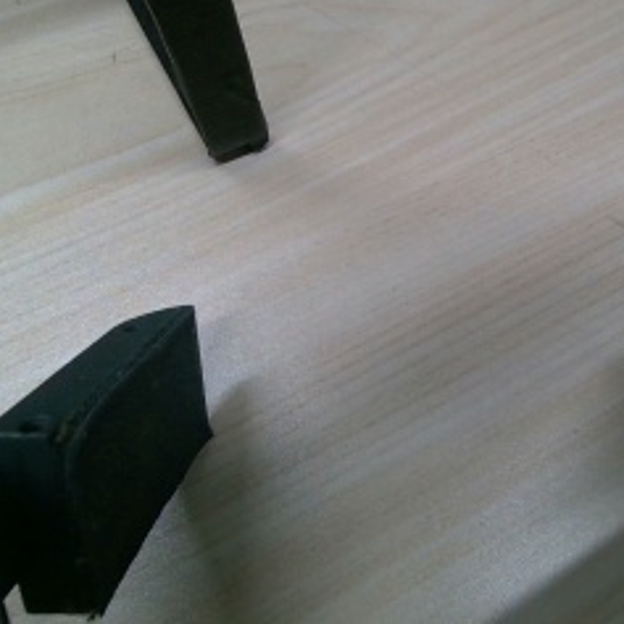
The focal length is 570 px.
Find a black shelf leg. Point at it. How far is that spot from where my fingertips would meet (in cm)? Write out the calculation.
Where the fingertips would meet: pixel (446, 346), depth ~ 11.4 cm
Black shelf leg: pixel (206, 77), depth ~ 11.4 cm
Ahead = object depth - fingertip depth = 11.4 - 11.4 = 0.0 cm
Right of the fingertips ~ -4.8 cm
Down from the fingertips ~ -5.4 cm
Distance = sqrt(ahead**2 + right**2 + down**2) = sqrt(0.0**2 + (-4.8)**2 + (-5.4)**2) = 7.2 cm
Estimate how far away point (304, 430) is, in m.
0.107
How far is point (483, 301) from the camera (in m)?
0.120
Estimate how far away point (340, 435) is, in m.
0.107
